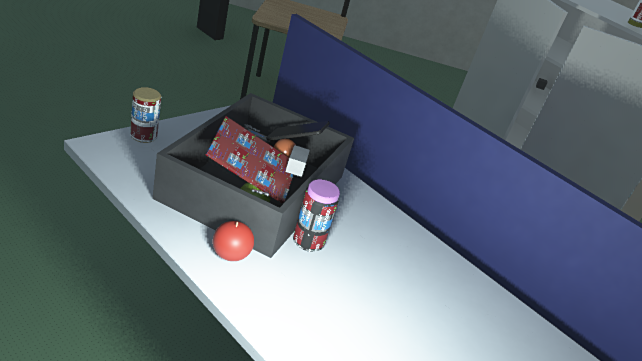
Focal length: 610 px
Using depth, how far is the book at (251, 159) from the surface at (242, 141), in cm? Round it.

5 centimeters

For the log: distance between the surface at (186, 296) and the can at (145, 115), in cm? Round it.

75 centimeters

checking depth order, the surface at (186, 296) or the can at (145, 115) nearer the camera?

the can at (145, 115)

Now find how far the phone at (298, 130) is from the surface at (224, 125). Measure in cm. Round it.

20 centimeters

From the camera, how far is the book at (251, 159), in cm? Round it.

134 centimeters

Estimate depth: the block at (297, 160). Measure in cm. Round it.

135 centimeters

